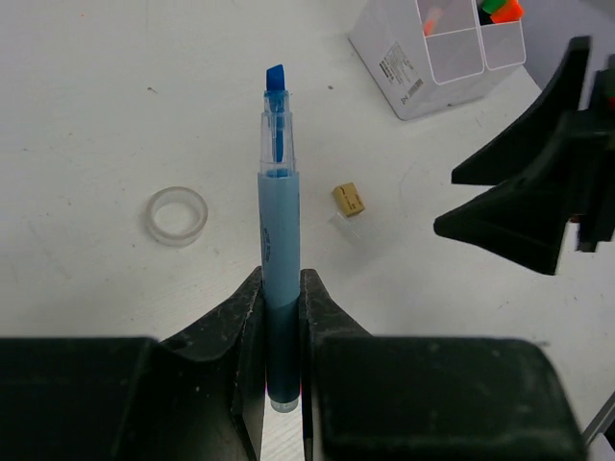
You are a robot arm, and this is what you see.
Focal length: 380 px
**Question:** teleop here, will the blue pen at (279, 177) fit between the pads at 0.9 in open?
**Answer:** Yes

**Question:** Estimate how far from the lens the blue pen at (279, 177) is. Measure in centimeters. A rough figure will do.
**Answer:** 10 cm

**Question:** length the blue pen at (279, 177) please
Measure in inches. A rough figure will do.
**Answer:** 4 in

